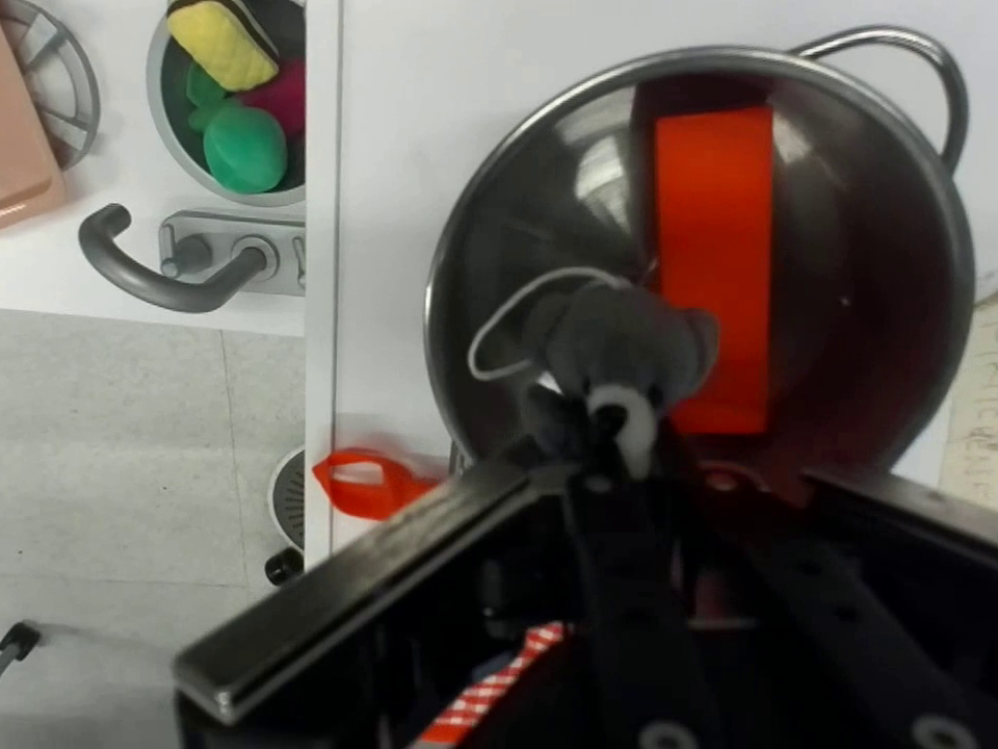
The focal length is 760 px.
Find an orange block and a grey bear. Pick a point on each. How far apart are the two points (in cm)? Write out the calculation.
Orange block: at (717, 260), depth: about 19.7 cm
Grey bear: at (621, 337), depth: about 15.2 cm
Difference in the image plane: about 4.0 cm
Depth difference = 19.7 - 15.2 = 4.5 cm
Total distance = sqrt(difference in the image plane^2 + depth difference^2) = sqrt(4.0^2 + 4.5^2) = 6.0 cm
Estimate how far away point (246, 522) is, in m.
1.265
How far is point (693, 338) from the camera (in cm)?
16.0
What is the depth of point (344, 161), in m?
0.215
